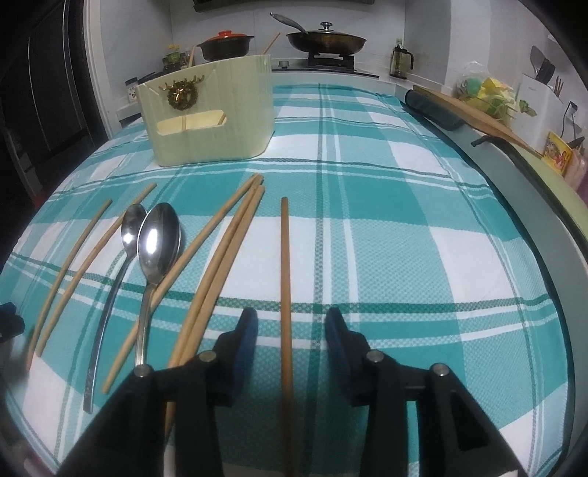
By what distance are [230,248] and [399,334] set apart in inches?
4.95

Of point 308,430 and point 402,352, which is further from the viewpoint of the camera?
point 402,352

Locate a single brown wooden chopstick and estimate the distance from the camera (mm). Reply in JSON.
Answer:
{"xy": [285, 264], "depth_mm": 151}

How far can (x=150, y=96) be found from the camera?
176mm

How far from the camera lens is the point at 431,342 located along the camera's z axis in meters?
0.109

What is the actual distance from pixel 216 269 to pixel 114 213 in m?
0.170

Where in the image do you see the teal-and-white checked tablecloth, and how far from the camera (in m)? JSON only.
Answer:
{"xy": [404, 228], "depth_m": 0.169}

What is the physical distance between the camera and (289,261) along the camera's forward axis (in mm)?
153

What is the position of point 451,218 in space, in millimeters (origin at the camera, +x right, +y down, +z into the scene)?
(157, -35, 177)

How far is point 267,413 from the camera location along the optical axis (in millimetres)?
92

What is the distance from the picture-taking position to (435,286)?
133mm

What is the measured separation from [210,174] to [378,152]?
0.209 m

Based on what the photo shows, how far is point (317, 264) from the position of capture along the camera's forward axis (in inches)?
5.90

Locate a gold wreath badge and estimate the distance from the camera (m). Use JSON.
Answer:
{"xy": [182, 96], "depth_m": 0.177}

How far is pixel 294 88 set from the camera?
544 millimetres

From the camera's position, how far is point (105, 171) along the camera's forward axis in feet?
0.929

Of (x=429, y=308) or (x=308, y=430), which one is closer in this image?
(x=308, y=430)

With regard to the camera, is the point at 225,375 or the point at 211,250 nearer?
the point at 225,375

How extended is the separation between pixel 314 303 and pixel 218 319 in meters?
0.058

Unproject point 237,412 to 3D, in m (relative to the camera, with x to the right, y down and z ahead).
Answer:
(-0.027, 0.081, 0.092)
